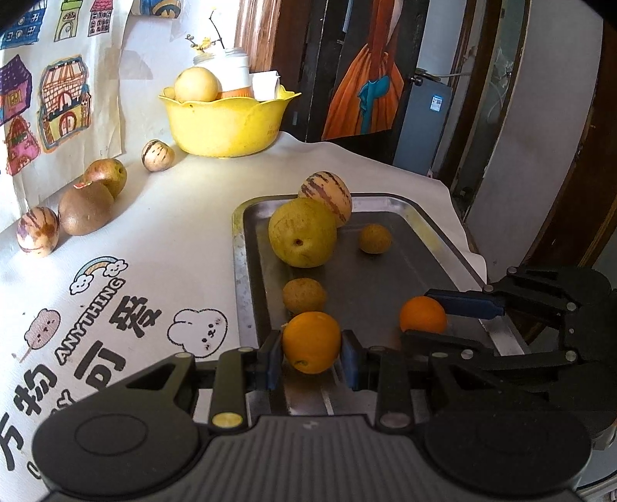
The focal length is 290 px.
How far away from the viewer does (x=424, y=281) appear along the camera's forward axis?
242 mm

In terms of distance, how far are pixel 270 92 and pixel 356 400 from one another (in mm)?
433

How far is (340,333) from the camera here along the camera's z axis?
0.477 feet

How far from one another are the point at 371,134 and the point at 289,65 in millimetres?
631

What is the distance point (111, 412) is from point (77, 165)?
0.346 m

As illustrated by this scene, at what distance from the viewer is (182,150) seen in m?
0.396

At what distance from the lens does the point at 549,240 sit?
2.186ft

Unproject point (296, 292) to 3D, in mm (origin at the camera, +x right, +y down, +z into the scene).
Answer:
(-9, 16, 188)

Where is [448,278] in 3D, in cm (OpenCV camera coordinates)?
(12.9, 1.0, 24.7)

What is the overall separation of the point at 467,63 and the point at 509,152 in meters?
1.166

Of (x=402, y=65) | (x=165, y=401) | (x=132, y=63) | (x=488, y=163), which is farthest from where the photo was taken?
(x=488, y=163)

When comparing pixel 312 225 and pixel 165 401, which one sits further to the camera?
pixel 312 225

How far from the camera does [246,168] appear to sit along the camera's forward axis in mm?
373

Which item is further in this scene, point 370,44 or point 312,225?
point 370,44

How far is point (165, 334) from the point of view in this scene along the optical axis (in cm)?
16.9

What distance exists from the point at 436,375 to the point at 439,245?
21.7 cm

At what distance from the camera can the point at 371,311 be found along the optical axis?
210 millimetres

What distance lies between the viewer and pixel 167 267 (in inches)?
8.48

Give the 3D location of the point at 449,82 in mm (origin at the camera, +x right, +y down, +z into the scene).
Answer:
(1099, -1465, 1715)

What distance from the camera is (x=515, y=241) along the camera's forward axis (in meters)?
0.958

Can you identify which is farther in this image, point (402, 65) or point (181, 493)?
point (402, 65)

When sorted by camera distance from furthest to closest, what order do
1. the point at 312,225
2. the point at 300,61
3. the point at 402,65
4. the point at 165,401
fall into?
the point at 402,65, the point at 300,61, the point at 312,225, the point at 165,401

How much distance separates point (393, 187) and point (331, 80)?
19.67 inches
